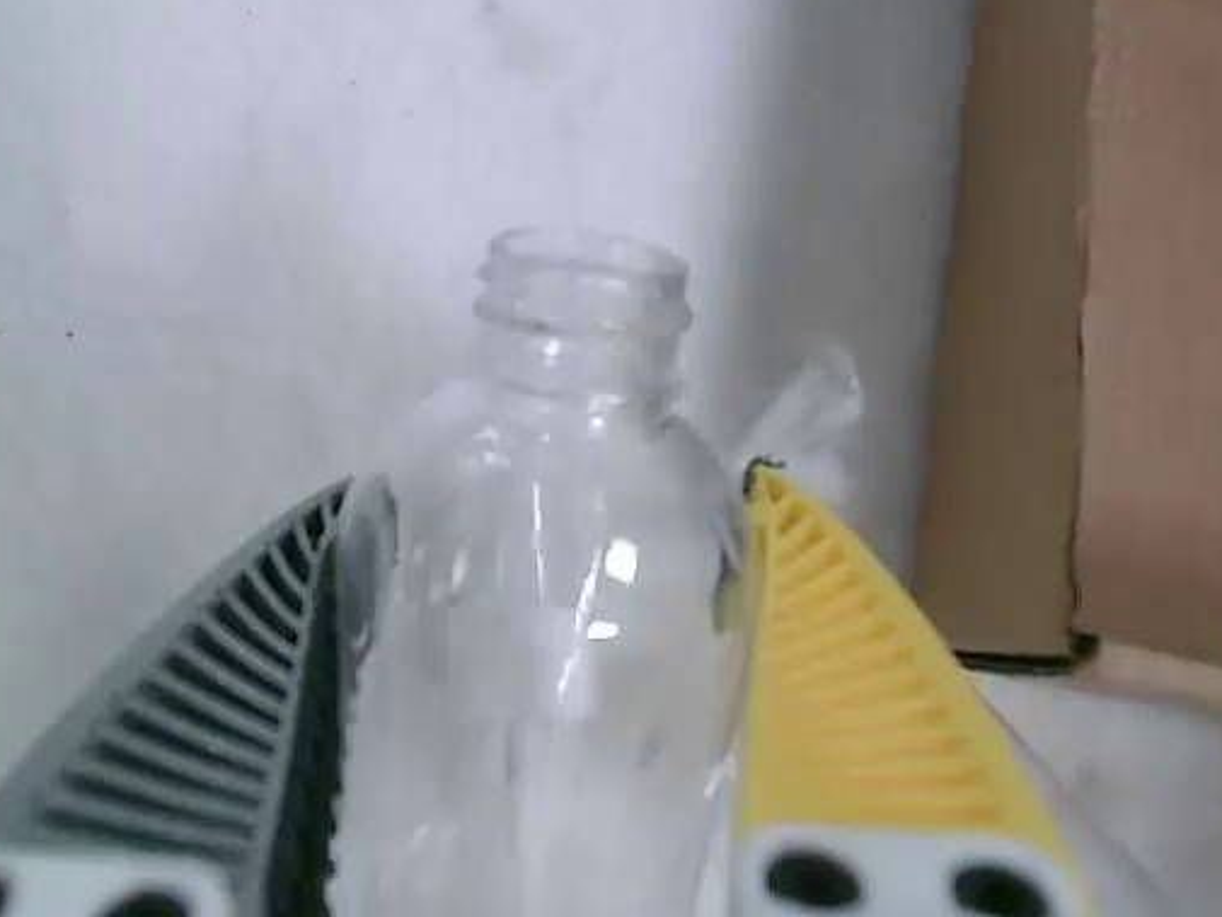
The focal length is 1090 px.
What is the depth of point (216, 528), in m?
0.198
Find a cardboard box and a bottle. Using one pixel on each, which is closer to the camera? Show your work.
Cardboard box: pixel (1104, 504), depth: about 18.9 cm
Bottle: pixel (540, 535), depth: about 11.8 cm
Comparison: 11.8 < 18.9
Closer to the camera: bottle
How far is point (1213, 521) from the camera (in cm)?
18.8
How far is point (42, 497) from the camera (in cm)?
19.9
